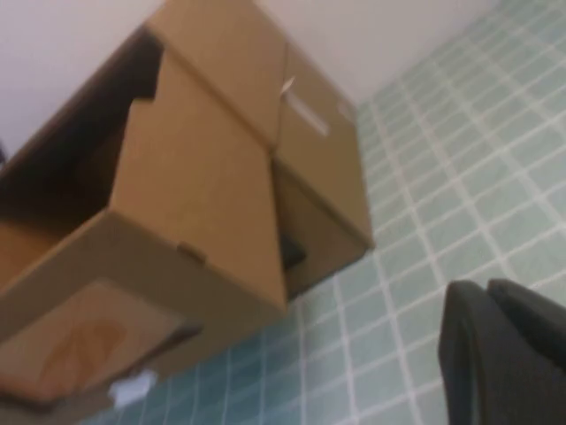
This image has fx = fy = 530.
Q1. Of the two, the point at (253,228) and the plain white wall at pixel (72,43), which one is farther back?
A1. the plain white wall at pixel (72,43)

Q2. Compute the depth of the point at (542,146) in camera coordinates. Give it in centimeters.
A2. approximately 43.5 cm

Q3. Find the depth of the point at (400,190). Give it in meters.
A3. approximately 0.537 m

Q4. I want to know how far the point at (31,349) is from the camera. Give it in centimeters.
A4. approximately 32.5 cm

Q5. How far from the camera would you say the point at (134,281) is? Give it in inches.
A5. approximately 11.1 in

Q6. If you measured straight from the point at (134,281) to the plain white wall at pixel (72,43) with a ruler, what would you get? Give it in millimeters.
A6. approximately 557 mm

